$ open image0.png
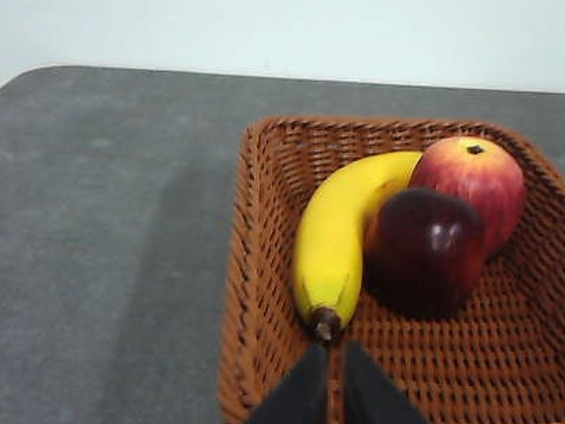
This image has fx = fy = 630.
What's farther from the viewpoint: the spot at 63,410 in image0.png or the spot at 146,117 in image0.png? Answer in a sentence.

The spot at 146,117 in image0.png is deeper.

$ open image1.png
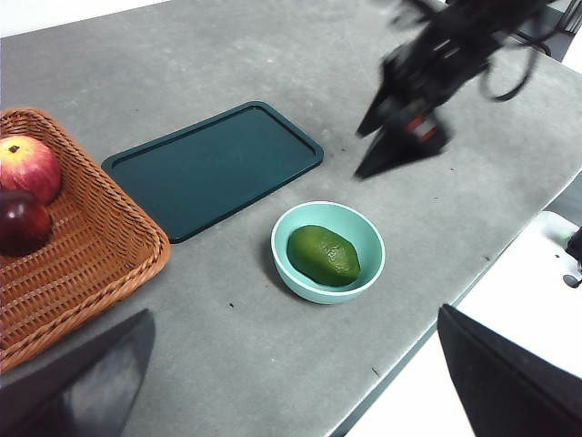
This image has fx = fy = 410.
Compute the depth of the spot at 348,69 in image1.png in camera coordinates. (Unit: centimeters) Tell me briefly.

Looks like 76.8cm.

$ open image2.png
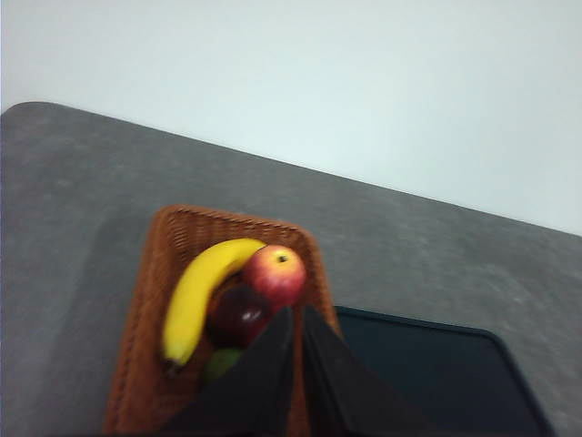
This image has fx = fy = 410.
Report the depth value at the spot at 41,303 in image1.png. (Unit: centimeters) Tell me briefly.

Estimated at 39.3cm.

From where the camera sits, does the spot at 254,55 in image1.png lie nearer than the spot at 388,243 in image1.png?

no

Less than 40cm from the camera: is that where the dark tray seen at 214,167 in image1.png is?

no

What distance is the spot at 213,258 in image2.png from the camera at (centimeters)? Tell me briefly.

44.7cm, roughly.

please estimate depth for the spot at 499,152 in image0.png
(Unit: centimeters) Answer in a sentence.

The spot at 499,152 in image0.png sits about 36.4cm away.

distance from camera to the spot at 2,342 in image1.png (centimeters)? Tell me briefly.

36.5cm, roughly.

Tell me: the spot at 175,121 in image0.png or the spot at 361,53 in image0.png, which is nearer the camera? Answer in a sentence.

I'd say the spot at 175,121 in image0.png.

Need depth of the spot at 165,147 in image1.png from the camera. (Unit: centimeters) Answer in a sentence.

That's 56.4cm.

